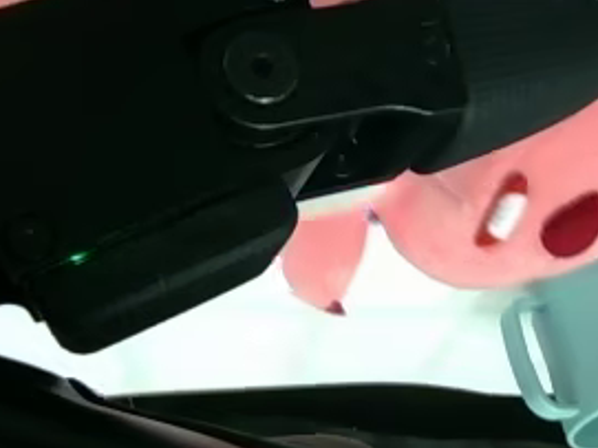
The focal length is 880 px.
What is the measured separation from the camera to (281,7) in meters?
0.089

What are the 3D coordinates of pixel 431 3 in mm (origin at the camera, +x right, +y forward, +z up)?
(14, 93, 23)

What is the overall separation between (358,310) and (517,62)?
0.383 metres

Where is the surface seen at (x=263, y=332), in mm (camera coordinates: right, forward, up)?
(-18, 477, -58)

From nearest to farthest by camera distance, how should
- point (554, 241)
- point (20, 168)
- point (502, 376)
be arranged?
point (20, 168) < point (554, 241) < point (502, 376)

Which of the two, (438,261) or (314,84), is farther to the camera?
(438,261)

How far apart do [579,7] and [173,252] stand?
0.187 feet

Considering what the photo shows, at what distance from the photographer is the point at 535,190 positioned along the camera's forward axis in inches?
8.85

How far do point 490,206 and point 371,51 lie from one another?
0.475 ft

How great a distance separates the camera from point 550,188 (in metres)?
0.225

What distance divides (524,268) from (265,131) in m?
0.176

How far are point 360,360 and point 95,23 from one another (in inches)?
18.03

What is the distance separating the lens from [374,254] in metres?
0.433

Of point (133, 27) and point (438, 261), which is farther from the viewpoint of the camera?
point (438, 261)

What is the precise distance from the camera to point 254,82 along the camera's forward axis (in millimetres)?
84

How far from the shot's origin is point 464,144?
0.099 m

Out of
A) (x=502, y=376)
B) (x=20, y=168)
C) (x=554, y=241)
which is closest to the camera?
(x=20, y=168)

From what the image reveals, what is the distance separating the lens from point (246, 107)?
8.3 centimetres

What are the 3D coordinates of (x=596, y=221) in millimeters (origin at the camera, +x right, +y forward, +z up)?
(83, 234, 1)

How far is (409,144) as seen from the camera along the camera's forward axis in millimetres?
96

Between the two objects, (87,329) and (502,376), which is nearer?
(87,329)

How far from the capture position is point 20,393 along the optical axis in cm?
6.8
